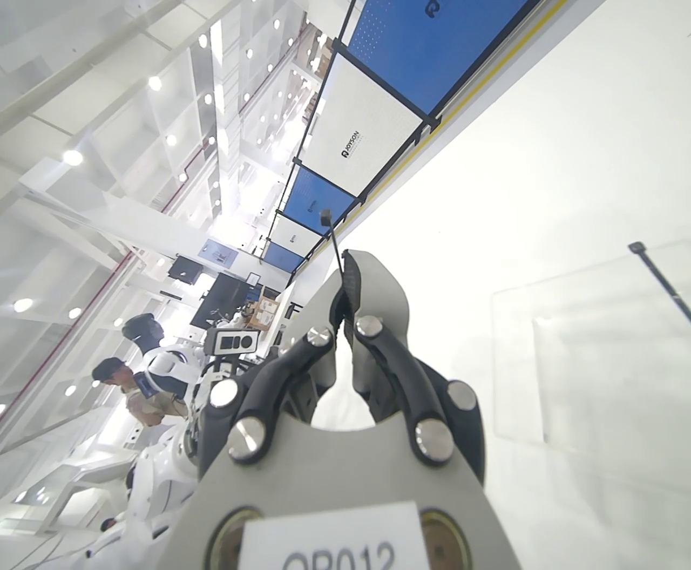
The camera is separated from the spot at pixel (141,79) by 4.82 m.
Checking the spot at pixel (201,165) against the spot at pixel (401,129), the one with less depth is the spot at pixel (401,129).
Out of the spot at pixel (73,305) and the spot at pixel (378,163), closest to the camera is the spot at pixel (378,163).
